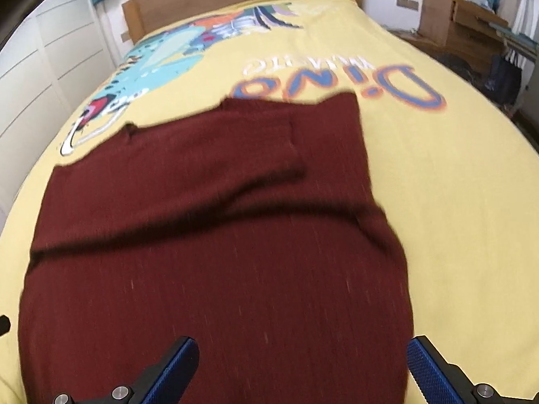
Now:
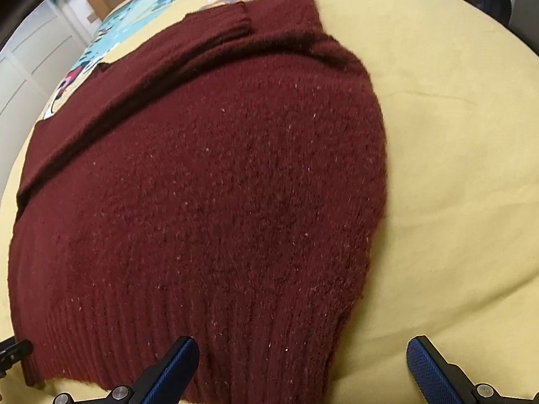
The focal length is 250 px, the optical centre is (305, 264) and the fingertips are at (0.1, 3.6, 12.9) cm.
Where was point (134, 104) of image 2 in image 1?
[172, 228]
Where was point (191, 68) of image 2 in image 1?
[238, 211]
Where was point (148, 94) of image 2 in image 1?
[187, 222]
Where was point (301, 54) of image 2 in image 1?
[349, 223]
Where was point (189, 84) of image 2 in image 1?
[233, 227]
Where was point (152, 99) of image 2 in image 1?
[192, 230]
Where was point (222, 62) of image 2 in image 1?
[269, 210]
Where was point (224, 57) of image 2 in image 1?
[272, 204]
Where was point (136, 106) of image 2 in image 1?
[173, 230]
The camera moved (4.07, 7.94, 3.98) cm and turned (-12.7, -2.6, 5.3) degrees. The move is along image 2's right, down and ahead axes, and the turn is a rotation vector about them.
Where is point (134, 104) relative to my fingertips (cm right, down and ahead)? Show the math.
In image 1: (172, 228)
Lens distortion: too large to triangulate
Depth by eye ≈ 14.8 cm
Right of the camera ≈ -15.2 cm
Down from the camera ≈ -14.3 cm
From the fingertips = (right, down, depth) - fingertips = (-15.2, -14.3, 14.8) - (0.1, 3.6, 12.9) = (-15.3, -17.9, 1.9) cm
Would closing now pinch that exact spot? no
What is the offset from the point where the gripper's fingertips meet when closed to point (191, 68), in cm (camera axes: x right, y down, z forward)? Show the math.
In image 1: (238, 211)
Lens distortion: too large to triangulate
Depth by eye ≈ 14.3 cm
Right of the camera ≈ -9.5 cm
Down from the camera ≈ -16.3 cm
From the fingertips = (right, down, depth) - fingertips = (-9.5, -16.3, 14.3) - (0.1, 3.6, 12.9) = (-9.6, -19.9, 1.4) cm
Would closing now pinch that exact spot? no
